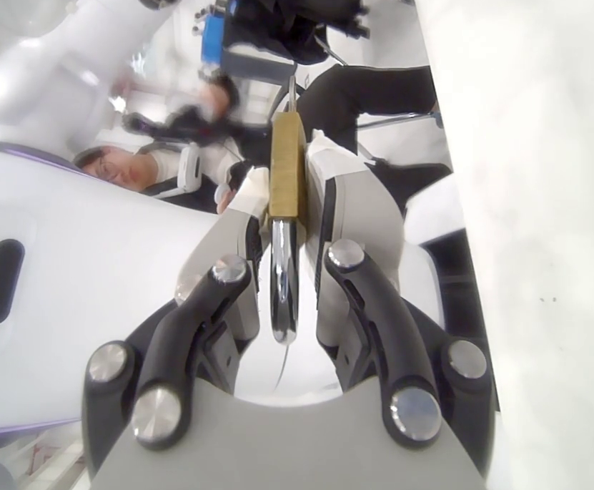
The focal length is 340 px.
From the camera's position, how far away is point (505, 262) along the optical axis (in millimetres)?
281

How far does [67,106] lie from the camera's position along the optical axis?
411 mm

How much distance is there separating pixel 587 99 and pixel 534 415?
0.222 metres

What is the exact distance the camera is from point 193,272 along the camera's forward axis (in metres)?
0.090

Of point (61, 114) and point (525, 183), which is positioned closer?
point (525, 183)

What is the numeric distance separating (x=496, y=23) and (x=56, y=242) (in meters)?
0.447

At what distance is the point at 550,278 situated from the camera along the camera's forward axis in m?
0.243

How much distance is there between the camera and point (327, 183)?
0.322 feet

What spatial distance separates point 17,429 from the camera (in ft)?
1.025

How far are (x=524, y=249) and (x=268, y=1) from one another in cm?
136.5

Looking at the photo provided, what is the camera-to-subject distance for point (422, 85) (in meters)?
0.864

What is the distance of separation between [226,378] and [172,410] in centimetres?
2.4

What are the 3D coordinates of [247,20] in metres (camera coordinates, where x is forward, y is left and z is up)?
(1.269, 0.204, 0.916)

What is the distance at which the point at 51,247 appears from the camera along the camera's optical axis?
0.309m

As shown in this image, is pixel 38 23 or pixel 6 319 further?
pixel 38 23

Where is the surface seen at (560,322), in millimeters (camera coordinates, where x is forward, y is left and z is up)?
(237, -178, -53)

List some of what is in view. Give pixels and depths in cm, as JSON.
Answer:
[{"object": "steel shackle", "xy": [279, 276], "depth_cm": 9.1}]

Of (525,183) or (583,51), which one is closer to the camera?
(583,51)
